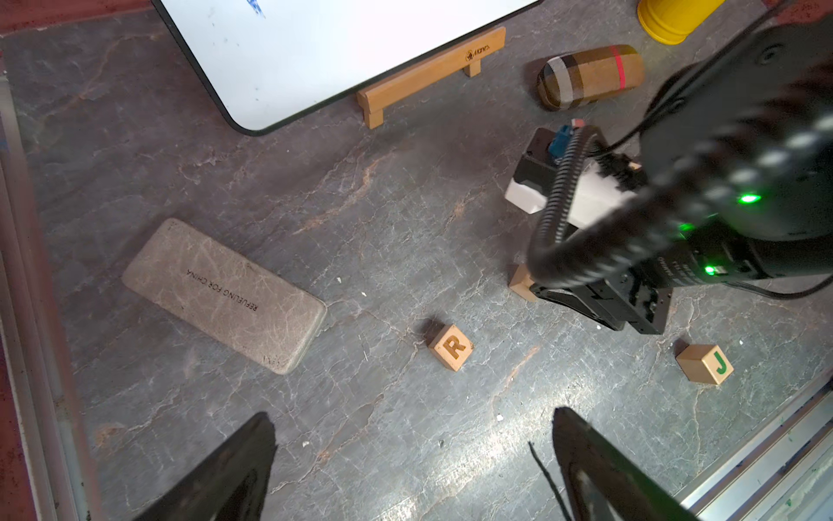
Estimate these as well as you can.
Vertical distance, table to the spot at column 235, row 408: 0cm
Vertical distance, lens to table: 31cm
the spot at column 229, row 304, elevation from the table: 4cm
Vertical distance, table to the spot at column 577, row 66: 4cm
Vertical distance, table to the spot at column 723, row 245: 18cm
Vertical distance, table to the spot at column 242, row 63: 10cm
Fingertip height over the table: 21cm
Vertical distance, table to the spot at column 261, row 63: 10cm
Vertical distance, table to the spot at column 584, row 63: 4cm
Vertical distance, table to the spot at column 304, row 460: 0cm
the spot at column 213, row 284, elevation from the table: 4cm
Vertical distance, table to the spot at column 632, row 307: 13cm
